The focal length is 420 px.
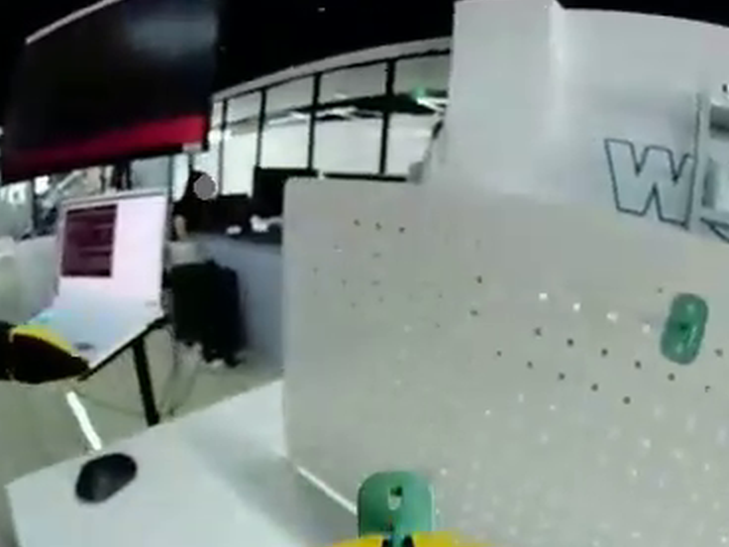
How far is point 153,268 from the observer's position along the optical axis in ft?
2.482

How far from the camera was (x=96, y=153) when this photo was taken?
2.068ft

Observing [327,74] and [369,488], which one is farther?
[327,74]

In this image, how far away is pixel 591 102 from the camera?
2.306 meters

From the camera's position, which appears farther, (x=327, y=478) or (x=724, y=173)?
(x=724, y=173)

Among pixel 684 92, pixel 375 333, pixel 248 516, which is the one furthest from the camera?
pixel 684 92

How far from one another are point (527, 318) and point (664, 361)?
0.337ft

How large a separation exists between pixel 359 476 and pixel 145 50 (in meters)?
0.738

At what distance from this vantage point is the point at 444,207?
1.046 feet

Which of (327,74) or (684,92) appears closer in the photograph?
(684,92)

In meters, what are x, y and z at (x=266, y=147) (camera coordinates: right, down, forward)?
(-1.295, -1.686, 5.295)

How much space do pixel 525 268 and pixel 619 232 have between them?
0.072 m

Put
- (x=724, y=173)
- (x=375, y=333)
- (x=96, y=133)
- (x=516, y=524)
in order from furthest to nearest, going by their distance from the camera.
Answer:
(x=724, y=173)
(x=96, y=133)
(x=375, y=333)
(x=516, y=524)

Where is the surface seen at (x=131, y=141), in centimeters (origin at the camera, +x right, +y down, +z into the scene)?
(-39.5, -23.8, 61.4)

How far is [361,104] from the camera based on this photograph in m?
4.186

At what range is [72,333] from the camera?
0.649 metres

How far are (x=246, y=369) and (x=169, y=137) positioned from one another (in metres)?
2.189

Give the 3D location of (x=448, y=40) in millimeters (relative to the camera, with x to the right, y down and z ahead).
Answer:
(701, -2136, 3332)

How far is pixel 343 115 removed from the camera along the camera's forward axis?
435.9 cm

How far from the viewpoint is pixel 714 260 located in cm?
18.7

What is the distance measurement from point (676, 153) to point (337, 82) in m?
3.481

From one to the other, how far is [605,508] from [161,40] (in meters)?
0.848

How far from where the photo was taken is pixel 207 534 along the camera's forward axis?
386 millimetres
